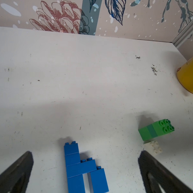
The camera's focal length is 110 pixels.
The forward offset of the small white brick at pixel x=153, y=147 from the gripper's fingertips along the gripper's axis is 14.1 cm.
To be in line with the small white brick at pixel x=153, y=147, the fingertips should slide 18.6 cm to the right.
